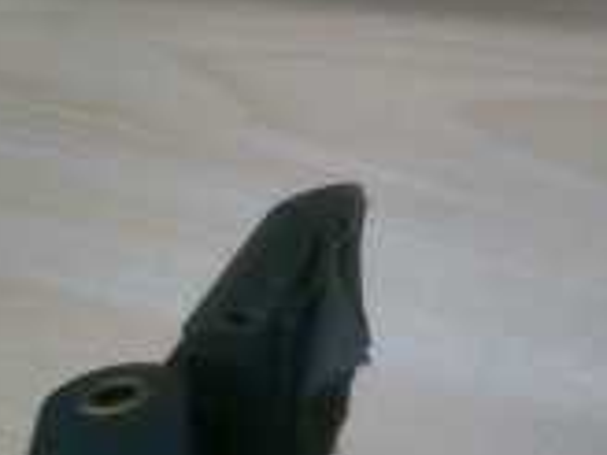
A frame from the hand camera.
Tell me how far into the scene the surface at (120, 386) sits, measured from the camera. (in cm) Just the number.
7.3
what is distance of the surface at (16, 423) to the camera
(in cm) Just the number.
19.1
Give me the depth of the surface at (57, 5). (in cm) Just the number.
25.9
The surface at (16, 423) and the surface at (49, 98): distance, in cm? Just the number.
9.2
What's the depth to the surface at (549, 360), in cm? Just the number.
14.7
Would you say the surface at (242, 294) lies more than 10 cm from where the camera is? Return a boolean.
false
